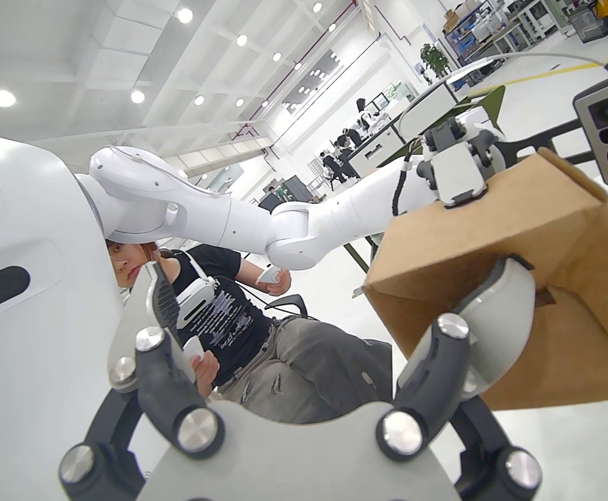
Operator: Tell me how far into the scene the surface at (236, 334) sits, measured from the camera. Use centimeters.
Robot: Approx. 83.4 centimeters.
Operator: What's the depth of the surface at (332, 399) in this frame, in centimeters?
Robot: Approx. 64.3 centimeters.
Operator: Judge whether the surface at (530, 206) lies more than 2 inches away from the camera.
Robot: Yes.
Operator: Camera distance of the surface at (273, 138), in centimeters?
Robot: Approx. 585.9 centimeters.
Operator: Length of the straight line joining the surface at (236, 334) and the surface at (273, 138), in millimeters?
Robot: Approx. 5709 millimeters.
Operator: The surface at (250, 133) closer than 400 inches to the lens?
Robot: Yes.
